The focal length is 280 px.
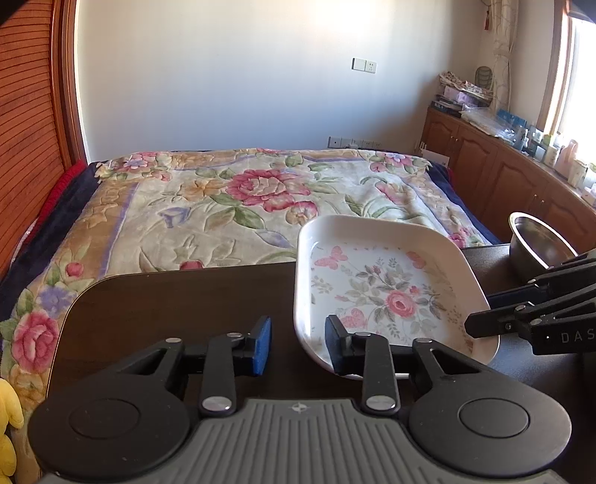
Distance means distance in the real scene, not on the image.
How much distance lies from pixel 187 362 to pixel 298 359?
0.085 metres

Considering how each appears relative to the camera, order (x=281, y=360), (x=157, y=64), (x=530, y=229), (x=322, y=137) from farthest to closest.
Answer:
(x=322, y=137), (x=157, y=64), (x=530, y=229), (x=281, y=360)

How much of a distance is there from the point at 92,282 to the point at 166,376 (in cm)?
54.8

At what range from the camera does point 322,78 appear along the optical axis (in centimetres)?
147.7

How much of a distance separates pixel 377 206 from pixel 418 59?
147.4cm

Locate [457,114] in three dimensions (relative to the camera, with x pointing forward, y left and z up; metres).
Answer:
(1.468, -1.041, 0.982)

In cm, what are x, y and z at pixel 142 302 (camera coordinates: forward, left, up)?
(17.4, 11.3, -2.9)

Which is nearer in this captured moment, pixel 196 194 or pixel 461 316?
pixel 461 316

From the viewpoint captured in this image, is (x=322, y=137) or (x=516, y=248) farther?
(x=322, y=137)

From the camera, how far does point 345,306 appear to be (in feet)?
0.609

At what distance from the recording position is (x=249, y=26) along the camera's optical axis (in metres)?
1.171

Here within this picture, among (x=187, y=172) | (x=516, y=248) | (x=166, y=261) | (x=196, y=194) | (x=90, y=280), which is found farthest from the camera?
(x=187, y=172)

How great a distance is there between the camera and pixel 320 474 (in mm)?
40

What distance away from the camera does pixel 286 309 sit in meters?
0.184

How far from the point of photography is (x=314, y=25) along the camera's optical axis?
48.24 inches

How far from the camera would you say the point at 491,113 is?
1.328 m

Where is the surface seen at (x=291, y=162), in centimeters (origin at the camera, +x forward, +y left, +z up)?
(101.0, 4.0, 37.3)

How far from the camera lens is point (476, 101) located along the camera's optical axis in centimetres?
140.1

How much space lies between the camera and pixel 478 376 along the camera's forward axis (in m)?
0.062

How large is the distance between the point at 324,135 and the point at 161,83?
1126mm

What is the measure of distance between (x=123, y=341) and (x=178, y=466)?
14.4 cm

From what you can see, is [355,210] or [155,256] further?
[355,210]

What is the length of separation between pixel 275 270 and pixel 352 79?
1.786 metres
